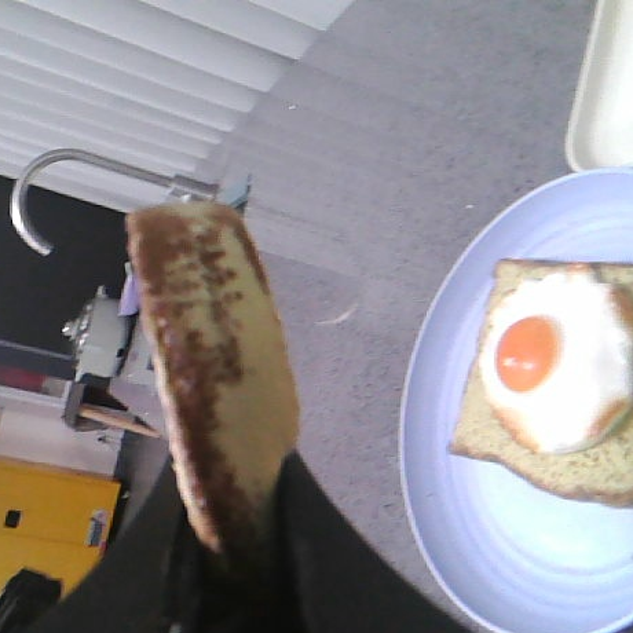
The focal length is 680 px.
Input: Where, right or left, would the plate at (548, 570) be in a top-bottom flipped copy of the picture?
1: right
2: left
Output: 1
Input: Turning the picture 90 degrees anticlockwise into portrait, which half would hold the plate at (548, 570), the top or bottom?
1: bottom
2: top
Output: 2
